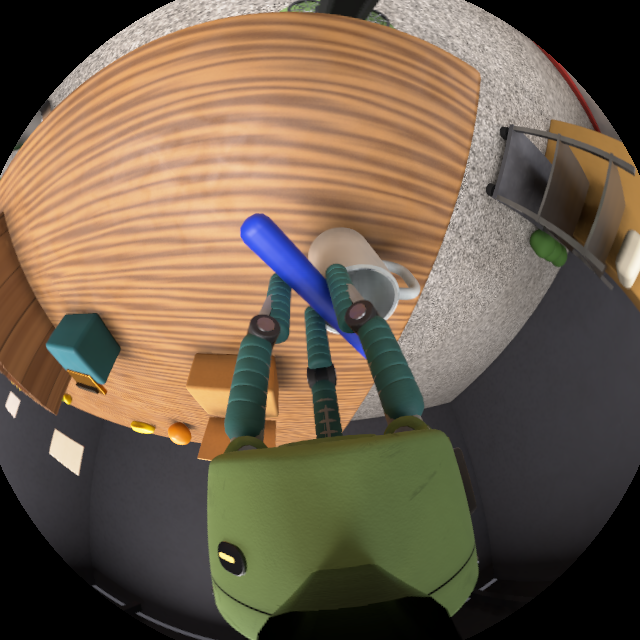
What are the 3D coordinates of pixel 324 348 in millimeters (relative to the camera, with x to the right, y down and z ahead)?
(3, 16, 121)

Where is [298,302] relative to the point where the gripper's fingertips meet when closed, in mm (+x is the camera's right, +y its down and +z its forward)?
(-22, -10, 133)

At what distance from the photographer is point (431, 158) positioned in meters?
0.15

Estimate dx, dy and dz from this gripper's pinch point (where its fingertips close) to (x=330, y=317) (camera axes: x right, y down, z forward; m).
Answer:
(0.012, 0.011, 0.005)

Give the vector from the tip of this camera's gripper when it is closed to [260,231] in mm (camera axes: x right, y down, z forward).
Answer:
(-23, -29, -39)

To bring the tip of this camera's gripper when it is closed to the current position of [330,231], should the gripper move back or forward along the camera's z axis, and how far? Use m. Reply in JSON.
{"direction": "forward", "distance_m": 0.061}

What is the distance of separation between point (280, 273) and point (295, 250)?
0.01 m

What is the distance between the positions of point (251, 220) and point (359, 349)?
119 mm

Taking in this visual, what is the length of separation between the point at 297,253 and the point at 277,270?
0.01 m

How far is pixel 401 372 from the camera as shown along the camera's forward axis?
0.210ft

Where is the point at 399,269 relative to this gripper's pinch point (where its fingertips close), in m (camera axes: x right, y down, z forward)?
(0.087, -0.039, 0.073)

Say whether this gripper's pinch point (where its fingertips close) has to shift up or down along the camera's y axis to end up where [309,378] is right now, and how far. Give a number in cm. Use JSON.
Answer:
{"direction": "down", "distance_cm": 4.5}

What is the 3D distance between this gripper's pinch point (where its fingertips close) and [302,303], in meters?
0.14

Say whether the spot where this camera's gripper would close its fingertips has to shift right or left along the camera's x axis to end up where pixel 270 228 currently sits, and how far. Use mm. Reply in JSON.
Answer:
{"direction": "left", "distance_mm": 18}

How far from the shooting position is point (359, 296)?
0.10 metres

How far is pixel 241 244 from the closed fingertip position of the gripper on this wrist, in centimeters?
12.3

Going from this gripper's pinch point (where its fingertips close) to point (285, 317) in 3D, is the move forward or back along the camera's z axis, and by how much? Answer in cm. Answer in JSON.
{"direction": "back", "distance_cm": 3.0}

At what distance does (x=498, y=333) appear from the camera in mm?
1924

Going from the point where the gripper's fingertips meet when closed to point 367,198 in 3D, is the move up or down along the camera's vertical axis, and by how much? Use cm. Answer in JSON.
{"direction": "up", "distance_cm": 10.6}

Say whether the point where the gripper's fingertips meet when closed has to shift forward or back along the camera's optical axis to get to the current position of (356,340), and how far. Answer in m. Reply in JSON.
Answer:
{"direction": "forward", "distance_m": 0.023}
